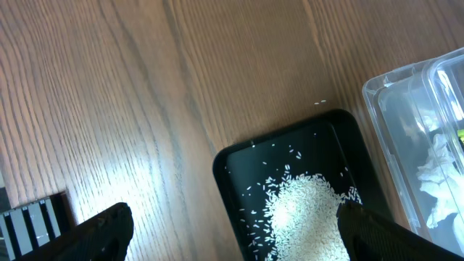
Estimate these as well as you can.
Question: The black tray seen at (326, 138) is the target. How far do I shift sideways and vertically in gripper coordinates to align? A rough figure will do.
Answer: Right by 5 inches and down by 3 inches.

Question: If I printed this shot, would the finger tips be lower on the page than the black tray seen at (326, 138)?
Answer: Yes.

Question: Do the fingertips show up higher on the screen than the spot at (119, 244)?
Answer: Yes.

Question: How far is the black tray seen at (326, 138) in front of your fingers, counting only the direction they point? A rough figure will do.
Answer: 8 inches.

